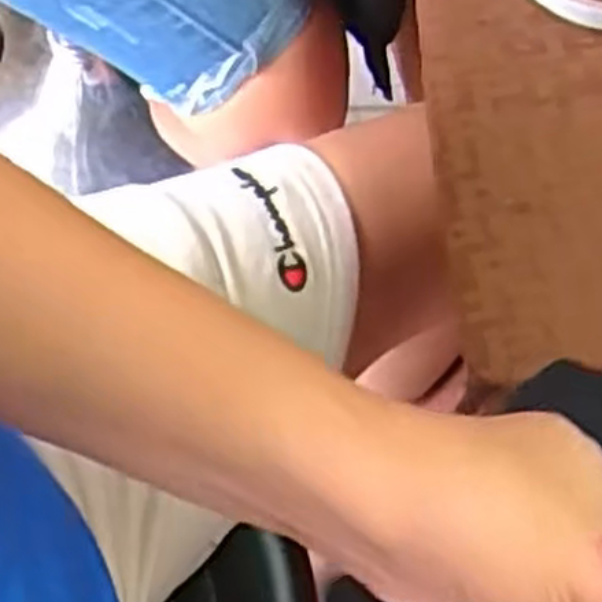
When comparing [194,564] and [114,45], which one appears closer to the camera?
[194,564]

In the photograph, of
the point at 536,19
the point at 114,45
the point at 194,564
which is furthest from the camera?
the point at 114,45

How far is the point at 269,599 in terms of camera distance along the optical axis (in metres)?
0.535

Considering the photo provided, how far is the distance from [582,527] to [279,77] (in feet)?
1.651

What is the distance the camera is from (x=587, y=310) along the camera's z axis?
0.380 m

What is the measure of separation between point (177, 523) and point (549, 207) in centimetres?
23.6

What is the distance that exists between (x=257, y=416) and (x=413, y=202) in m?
0.320

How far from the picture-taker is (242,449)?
0.267m

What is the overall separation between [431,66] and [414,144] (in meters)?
0.143

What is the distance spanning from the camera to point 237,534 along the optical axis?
54.5cm

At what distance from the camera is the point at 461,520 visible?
24.3 centimetres

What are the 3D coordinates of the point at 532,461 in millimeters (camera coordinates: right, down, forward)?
(56, 39, 246)

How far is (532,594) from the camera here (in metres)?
0.244

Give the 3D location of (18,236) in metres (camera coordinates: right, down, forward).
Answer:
(-0.081, -0.019, 0.308)

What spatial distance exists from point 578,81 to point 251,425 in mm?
224

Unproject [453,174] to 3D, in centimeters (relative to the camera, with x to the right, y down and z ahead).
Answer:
(6.0, -5.0, 40.5)

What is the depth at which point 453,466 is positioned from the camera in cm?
24.7

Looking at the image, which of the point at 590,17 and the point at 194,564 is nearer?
the point at 590,17

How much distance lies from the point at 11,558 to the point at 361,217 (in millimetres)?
266

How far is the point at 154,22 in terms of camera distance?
0.671 metres

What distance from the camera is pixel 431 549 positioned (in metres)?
0.248

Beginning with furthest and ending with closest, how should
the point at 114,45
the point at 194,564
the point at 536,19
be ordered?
the point at 114,45 → the point at 194,564 → the point at 536,19
